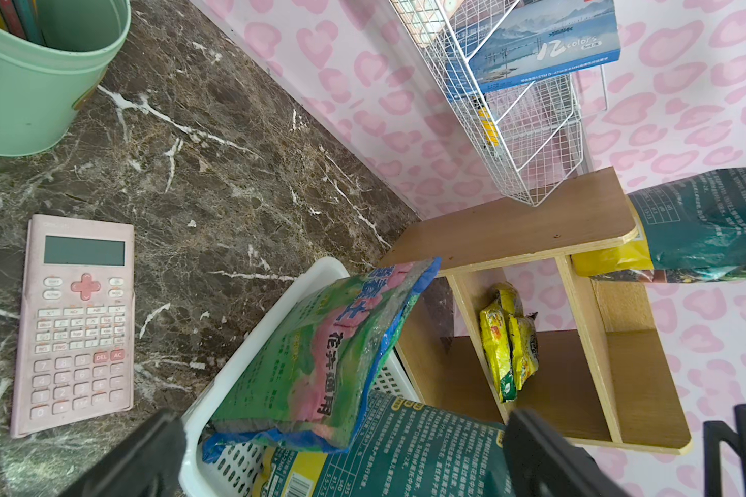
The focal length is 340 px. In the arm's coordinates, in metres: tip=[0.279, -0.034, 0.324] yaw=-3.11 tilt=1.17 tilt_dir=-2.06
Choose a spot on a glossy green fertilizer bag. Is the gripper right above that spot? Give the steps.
Glossy green fertilizer bag: at (296, 402)
Where the gripper would land: (60, 417)
Gap right in the image ≈ 0.100 m
Gap up in the image ≈ 0.010 m
Image right, in the arm's axes = (cos(yaw), sin(yaw)) = (cos(-3.11), sin(-3.11)) = (-1.000, -0.032)
Image up, in the arm's axes = (-sin(yaw), cos(yaw)) = (0.032, -1.000)
Move = gap right × image right + gap up × image up = 0.100 × (-1.000, -0.032) + 0.010 × (0.032, -1.000) = (-0.100, -0.013) m
Goal = tip + move = (0.279, -0.034) + (-0.100, -0.013) = (0.179, -0.047) m
Length of the move = √((-0.100)² + (-0.013)²) = 0.101 m
Lined up (within 0.02 m)? 0.101 ≥ 0.02, so no
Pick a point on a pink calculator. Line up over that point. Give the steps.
Pink calculator: at (75, 353)
Where the gripper would land: (60, 417)
Gap right in the image ≈ -0.003 m
Gap up in the image ≈ 0.045 m
Image right, in the arm's axes = (cos(yaw), sin(yaw)) = (cos(-3.11), sin(-3.11)) = (-1.000, -0.032)
Image up, in the arm's axes = (-sin(yaw), cos(yaw)) = (0.032, -1.000)
Move = gap right × image right + gap up × image up = -0.003 × (-1.000, -0.032) + 0.045 × (0.032, -1.000) = (0.004, -0.045) m
Goal = tip + move = (0.279, -0.034) + (0.004, -0.045) = (0.283, -0.079) m
Length of the move = √(0.004² + (-0.045)²) = 0.045 m
Lined up already (within 0.02 m)? 0.045 ≥ 0.02, so no
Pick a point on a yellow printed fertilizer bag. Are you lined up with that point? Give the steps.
Yellow printed fertilizer bag: at (421, 480)
Where the gripper would land: (60, 417)
Gap right in the image ≈ 0.182 m
Gap up in the image ≈ -0.040 m
Image right, in the arm's axes = (cos(yaw), sin(yaw)) = (cos(-3.11), sin(-3.11)) = (-1.000, -0.032)
Image up, in the arm's axes = (-sin(yaw), cos(yaw)) = (0.032, -1.000)
Move = gap right × image right + gap up × image up = 0.182 × (-1.000, -0.032) + (-0.040) × (0.032, -1.000) = (-0.183, 0.034) m
Goal = tip + move = (0.279, -0.034) + (-0.183, 0.034) = (0.096, 0.000) m
Length of the move = √((-0.183)² + 0.034²) = 0.186 m
Lined up (within 0.02 m)? 0.186 ≥ 0.02, so no
